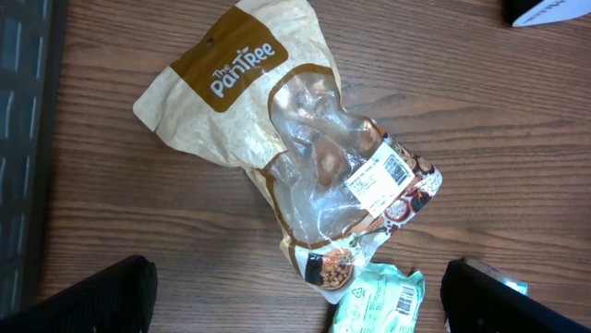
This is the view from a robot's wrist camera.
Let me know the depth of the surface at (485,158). ~29 cm
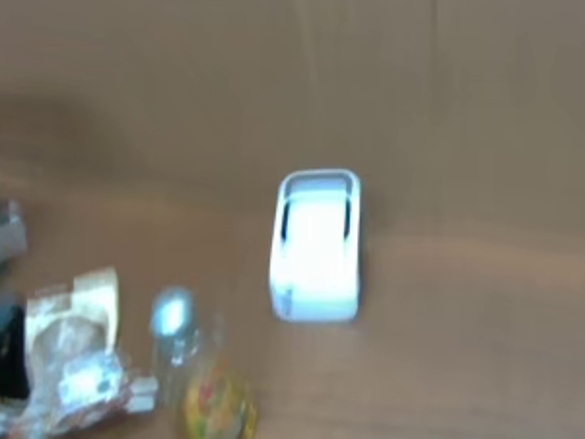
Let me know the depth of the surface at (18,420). ~57 cm
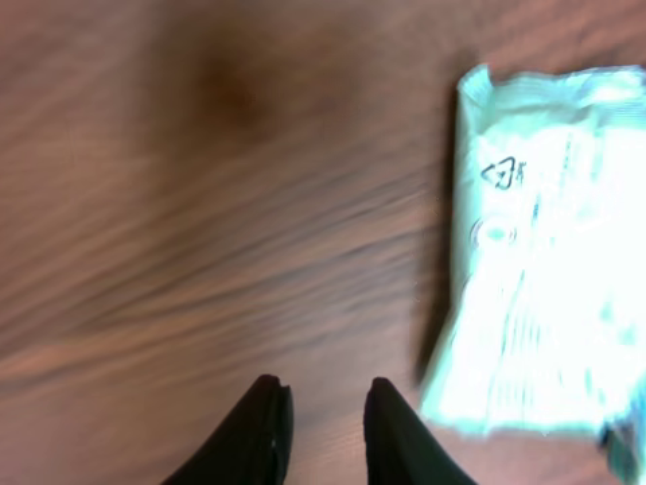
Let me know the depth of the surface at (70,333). ~17 cm
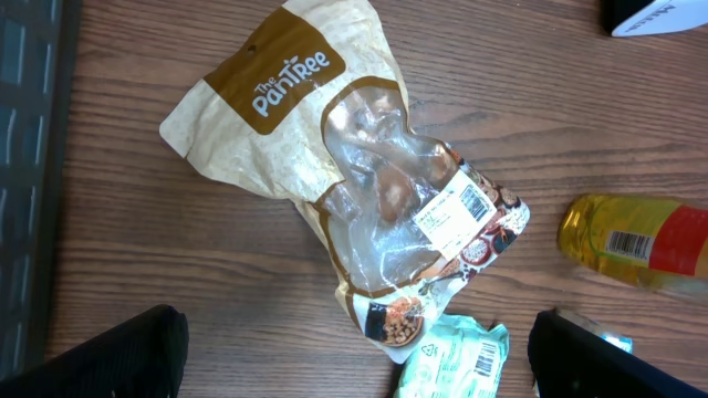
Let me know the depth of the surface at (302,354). ~26 cm
